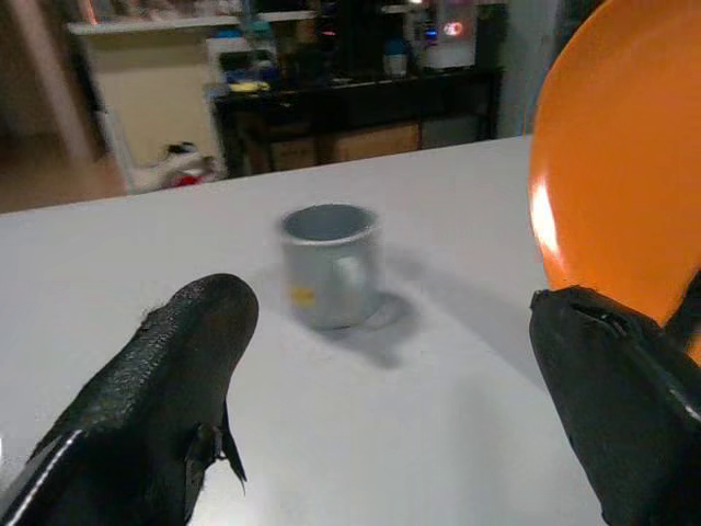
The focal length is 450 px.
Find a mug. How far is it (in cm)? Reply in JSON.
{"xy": [325, 263], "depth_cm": 32.0}
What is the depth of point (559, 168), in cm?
26.3
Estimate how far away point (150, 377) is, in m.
0.06
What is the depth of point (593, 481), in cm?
8.0
